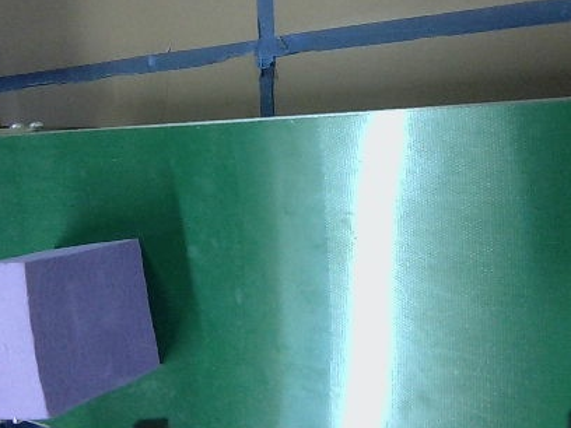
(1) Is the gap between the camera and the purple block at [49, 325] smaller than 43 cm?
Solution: yes
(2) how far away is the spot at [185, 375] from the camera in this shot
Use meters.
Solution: It's about 0.287 m away.
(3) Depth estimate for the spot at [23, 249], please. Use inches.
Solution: The depth is 13.2 in.
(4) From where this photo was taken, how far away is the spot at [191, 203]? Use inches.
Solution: Approximately 10.8 in.
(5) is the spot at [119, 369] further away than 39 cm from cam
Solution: no
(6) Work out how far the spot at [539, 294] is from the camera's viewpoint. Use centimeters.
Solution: About 20.5 cm.
